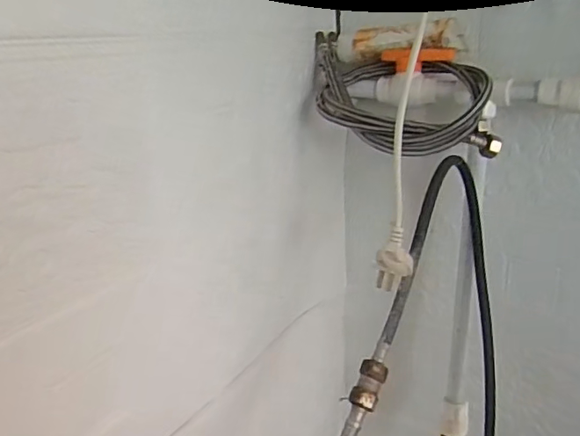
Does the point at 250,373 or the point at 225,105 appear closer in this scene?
the point at 225,105

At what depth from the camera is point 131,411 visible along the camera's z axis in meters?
0.464

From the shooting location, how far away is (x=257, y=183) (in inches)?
23.22

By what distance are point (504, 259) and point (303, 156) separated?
0.309m

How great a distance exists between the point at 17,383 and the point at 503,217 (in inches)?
23.29

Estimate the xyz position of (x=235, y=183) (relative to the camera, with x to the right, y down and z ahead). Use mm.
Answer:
(-56, -36, 556)

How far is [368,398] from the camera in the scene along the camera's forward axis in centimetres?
46.2

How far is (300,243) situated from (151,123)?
0.294 metres

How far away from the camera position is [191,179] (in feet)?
1.624

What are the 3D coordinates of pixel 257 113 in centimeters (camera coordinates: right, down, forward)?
(-3.5, -11.1, 57.5)

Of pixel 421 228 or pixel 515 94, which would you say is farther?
pixel 515 94

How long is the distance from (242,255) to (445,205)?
12.29 inches

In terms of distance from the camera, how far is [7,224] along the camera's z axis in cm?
34.8

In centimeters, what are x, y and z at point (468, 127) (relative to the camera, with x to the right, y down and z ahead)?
(18.3, -9.3, 55.0)

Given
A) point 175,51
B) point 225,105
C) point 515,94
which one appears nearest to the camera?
point 175,51

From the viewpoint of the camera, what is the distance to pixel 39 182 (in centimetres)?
36.3

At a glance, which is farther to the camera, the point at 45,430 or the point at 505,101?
the point at 505,101

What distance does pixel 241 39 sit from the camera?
532 millimetres

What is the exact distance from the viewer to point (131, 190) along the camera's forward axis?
0.436m

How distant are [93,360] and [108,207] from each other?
0.401ft

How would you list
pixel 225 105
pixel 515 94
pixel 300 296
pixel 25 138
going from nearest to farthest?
pixel 25 138 → pixel 225 105 → pixel 515 94 → pixel 300 296

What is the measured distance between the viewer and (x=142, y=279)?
46.1 centimetres

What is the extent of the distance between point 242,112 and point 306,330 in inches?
13.12
